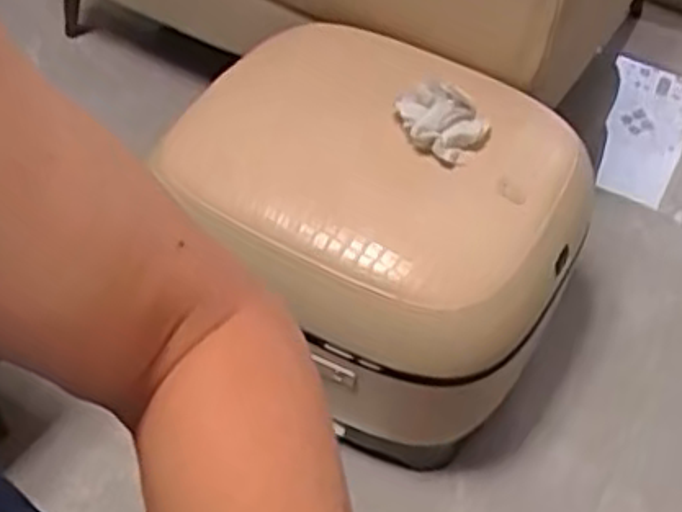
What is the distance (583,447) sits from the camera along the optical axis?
100.7 cm

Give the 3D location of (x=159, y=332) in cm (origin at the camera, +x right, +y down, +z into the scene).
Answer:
(-6.5, 2.7, 33.4)

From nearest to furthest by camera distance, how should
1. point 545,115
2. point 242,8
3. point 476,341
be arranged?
point 476,341 → point 545,115 → point 242,8

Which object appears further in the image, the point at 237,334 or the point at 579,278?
the point at 579,278

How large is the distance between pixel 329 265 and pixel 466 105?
0.20 metres

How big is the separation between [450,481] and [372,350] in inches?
9.61

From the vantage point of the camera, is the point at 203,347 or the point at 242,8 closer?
the point at 203,347

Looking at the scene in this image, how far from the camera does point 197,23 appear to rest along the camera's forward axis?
48.27 inches

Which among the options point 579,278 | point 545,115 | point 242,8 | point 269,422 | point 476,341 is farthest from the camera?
point 242,8

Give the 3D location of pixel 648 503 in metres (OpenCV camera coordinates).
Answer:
(0.324, 0.260, 0.971)

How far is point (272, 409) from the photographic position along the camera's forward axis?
1.094 ft

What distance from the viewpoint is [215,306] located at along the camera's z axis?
0.35 meters

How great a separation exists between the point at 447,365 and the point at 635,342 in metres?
0.53

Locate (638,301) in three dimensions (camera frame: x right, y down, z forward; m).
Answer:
(0.403, 0.062, 1.240)

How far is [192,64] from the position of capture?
128.5 centimetres

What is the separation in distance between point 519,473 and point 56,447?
1.611 feet

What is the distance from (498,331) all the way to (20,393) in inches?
21.34

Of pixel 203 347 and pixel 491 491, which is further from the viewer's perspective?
pixel 491 491

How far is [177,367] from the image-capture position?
1.107 ft

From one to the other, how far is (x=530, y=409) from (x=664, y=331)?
0.32 m

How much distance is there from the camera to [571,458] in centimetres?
100.2

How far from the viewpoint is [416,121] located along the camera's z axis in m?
0.85

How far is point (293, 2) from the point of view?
109.5cm
